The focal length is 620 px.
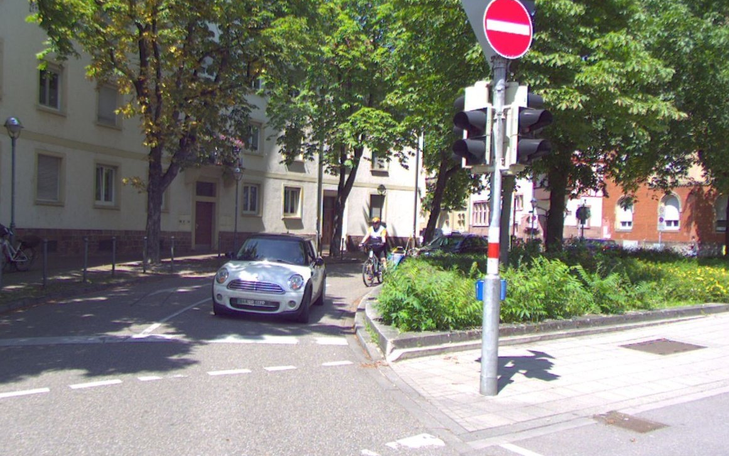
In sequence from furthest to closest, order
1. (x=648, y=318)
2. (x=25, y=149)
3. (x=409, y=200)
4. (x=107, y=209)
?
(x=409, y=200) → (x=107, y=209) → (x=25, y=149) → (x=648, y=318)

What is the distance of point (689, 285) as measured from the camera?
13.7m

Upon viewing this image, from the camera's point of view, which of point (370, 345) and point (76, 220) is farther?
point (76, 220)

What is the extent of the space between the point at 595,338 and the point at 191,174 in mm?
20569

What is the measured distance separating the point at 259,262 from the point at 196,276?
8041mm

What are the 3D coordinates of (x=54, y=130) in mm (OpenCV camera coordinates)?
(-10549, -3237, 19988)

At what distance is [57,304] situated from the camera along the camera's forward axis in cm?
1063

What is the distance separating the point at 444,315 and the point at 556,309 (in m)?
2.61

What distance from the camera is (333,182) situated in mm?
35724

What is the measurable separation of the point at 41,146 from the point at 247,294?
1344cm

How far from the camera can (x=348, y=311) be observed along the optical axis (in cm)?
1200

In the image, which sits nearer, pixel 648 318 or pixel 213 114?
pixel 648 318

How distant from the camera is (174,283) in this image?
1519cm

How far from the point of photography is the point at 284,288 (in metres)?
9.94

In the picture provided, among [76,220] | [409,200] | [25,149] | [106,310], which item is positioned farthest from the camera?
[409,200]

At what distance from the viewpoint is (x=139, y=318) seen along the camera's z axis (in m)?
9.43

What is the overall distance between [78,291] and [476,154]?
988 cm

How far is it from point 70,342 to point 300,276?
3.99 m

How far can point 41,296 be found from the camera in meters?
11.2

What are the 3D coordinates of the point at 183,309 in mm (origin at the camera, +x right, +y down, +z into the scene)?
(-3189, 1382, 10609)

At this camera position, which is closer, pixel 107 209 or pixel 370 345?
pixel 370 345

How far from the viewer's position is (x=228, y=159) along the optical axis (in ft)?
78.1

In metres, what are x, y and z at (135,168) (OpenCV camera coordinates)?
(-9.24, -2.34, 24.14)
